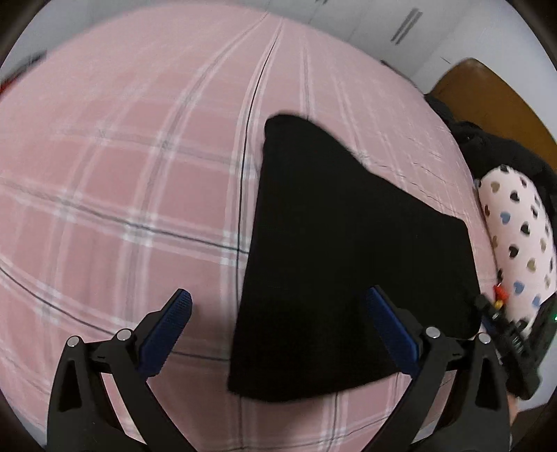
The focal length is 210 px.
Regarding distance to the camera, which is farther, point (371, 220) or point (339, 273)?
point (371, 220)

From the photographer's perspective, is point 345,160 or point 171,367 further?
point 345,160

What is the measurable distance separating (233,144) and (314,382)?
23.1 centimetres

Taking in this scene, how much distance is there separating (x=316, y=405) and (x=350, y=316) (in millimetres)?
82

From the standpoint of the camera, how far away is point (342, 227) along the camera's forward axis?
19.8 centimetres

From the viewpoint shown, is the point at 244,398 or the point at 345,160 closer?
the point at 244,398

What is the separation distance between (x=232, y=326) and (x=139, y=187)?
5.47 inches

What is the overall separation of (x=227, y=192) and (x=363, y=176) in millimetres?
168

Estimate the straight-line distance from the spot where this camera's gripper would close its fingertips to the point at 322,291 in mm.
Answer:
50

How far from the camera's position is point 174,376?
0.110 meters

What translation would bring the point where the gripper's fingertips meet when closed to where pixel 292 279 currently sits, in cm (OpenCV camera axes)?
(1.1, 0.4, 3.1)

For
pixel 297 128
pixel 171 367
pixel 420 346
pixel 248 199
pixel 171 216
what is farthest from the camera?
pixel 297 128

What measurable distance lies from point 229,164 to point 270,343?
161mm

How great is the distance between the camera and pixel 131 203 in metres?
0.151

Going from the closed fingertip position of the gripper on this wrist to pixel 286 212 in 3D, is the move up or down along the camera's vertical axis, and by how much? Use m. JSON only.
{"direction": "up", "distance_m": 0.048}

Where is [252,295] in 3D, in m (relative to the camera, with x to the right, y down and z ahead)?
(-0.018, 0.048, 0.148)

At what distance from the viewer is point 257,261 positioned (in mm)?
161

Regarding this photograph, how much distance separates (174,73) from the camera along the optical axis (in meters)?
0.238

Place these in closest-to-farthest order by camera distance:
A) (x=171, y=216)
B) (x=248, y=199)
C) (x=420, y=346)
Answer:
(x=420, y=346), (x=171, y=216), (x=248, y=199)

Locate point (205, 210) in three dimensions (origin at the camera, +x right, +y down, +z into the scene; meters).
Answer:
(-0.060, -0.014, 0.173)

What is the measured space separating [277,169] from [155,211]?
12.0cm

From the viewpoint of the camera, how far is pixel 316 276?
16.7 centimetres

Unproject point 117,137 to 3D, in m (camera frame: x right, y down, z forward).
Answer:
(-0.171, -0.097, 0.168)

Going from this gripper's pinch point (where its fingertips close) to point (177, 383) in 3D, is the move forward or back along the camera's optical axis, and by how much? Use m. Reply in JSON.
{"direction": "back", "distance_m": 0.023}

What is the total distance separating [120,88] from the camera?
195mm

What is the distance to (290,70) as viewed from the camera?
1.147ft

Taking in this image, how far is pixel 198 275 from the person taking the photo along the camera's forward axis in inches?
5.90
